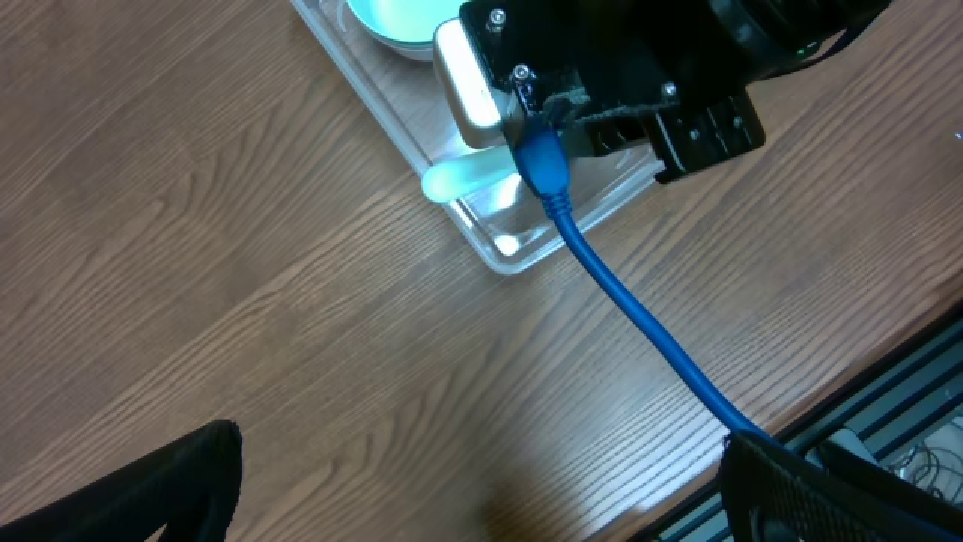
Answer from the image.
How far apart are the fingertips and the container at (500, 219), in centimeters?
34.0cm
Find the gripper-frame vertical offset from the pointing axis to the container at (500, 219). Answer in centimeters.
down 7.4cm
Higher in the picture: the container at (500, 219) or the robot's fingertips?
the container at (500, 219)
